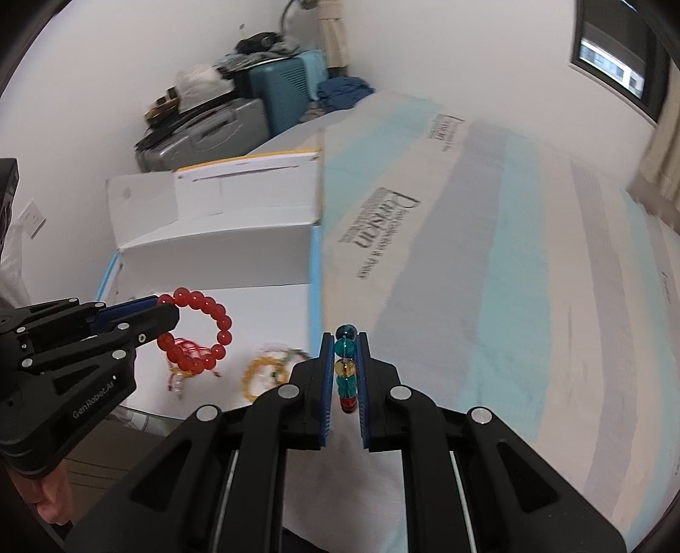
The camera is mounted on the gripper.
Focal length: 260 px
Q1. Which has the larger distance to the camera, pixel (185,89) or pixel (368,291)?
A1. Comparing pixel (185,89) with pixel (368,291), the object at greater depth is pixel (185,89).

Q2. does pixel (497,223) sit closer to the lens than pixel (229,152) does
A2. Yes.

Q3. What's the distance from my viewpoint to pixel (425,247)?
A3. By my estimate, pixel (425,247) is 18.0 inches from the camera.

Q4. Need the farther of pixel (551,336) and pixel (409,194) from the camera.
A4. Between pixel (551,336) and pixel (409,194), the greater distance from the camera belongs to pixel (409,194).

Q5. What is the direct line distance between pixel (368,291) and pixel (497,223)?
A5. Between pixel (368,291) and pixel (497,223), the distance is 13.8 inches.

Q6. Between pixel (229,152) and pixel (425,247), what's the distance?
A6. From pixel (229,152) to pixel (425,247) it is 27.1 inches.

